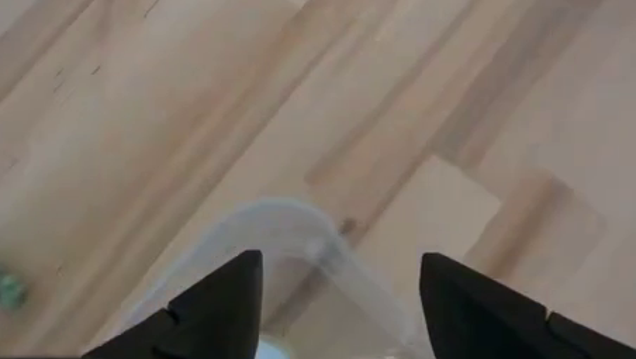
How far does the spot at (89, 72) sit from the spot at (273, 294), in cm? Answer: About 14.5 cm
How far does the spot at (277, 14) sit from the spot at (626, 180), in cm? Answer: About 19.1 cm
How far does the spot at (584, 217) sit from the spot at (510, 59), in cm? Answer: About 8.6 cm
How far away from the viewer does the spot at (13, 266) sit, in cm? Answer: About 20.8 cm
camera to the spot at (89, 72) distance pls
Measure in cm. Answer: About 23.0 cm
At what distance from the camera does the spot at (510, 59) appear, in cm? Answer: About 23.5 cm
